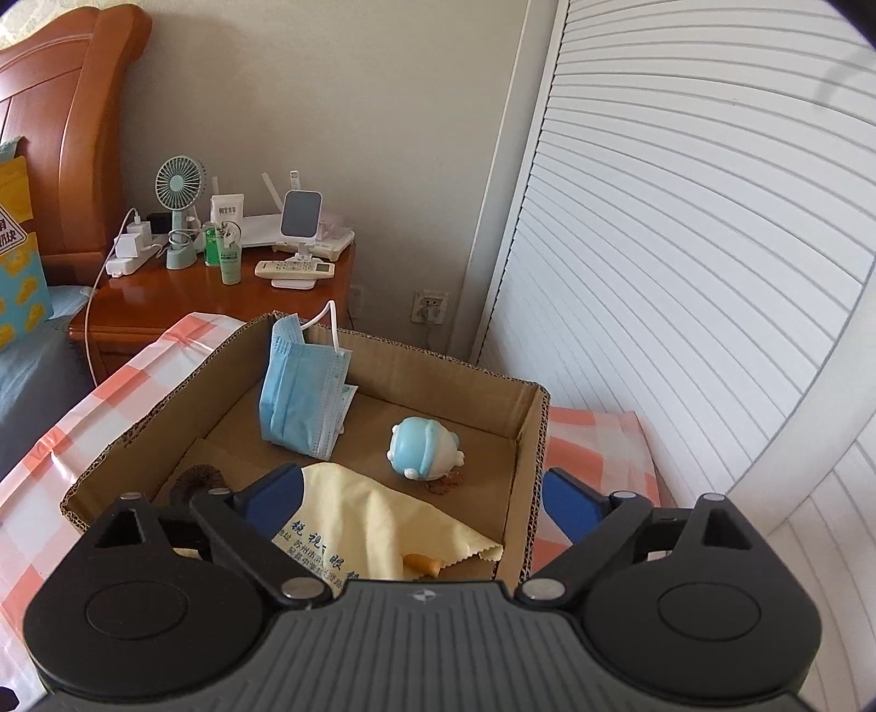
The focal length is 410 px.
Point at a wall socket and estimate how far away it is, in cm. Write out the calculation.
Pixel: (427, 302)
Edges: (412, 306), (447, 309)
Size in pixels = sqrt((447 - 412)^2 + (309 - 306)^2) = 35 px
Physical size ≈ 8.7 cm
Depth = focal length * physical size / size in pixels = 410 * 8.7 / 35 = 101.9 cm
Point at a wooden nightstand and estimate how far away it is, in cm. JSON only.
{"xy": [135, 307], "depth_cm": 53.3}
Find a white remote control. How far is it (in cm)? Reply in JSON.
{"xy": [311, 268], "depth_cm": 64.3}
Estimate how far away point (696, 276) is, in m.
0.330
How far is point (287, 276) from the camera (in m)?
0.631
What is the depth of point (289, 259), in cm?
68.0
